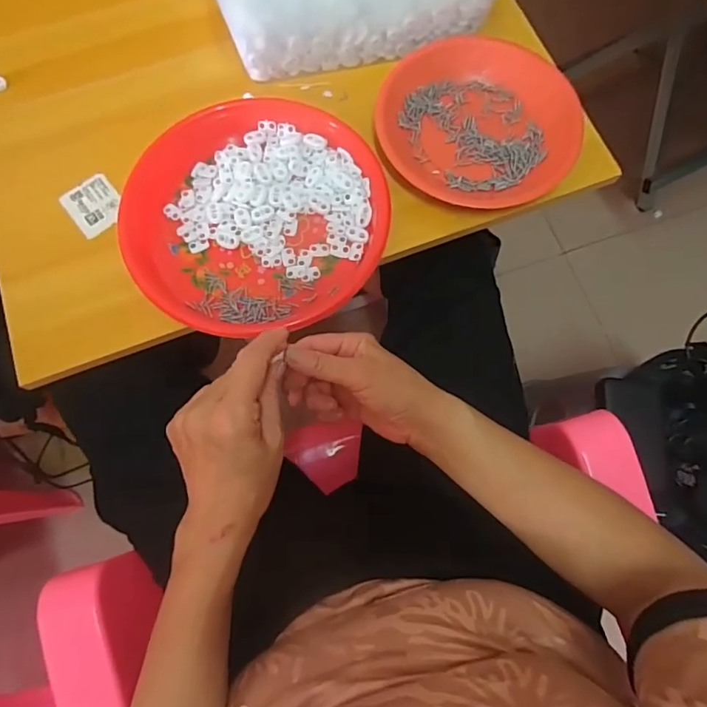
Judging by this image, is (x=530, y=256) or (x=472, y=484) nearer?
(x=472, y=484)

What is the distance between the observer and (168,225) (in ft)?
1.552

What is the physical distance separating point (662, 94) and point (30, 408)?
1110 mm

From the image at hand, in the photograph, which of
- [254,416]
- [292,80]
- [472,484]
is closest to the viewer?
[254,416]

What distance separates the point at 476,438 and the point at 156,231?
342mm

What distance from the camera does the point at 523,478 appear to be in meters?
0.365

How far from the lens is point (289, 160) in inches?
18.84

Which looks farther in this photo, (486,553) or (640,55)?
(640,55)

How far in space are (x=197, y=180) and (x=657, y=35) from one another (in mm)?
824

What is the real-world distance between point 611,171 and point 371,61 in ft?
0.881

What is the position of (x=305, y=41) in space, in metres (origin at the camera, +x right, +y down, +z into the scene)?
(-0.047, -0.303, 0.483)

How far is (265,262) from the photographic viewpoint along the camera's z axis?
458 millimetres

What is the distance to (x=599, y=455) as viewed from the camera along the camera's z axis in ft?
1.356

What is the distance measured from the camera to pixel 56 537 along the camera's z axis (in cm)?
84.9

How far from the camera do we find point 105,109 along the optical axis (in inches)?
20.90

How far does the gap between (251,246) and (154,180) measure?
116mm

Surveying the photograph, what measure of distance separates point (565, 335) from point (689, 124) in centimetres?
54.3

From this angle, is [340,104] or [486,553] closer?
[340,104]

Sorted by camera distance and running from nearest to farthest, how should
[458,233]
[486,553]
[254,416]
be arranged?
[254,416] < [458,233] < [486,553]

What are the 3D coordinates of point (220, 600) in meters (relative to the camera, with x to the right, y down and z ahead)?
(-0.088, 0.163, 0.329)

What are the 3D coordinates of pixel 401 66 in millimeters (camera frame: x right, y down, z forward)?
(47, -282, 488)

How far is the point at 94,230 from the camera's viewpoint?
47.5 centimetres

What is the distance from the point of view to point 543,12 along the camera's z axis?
1.292 m
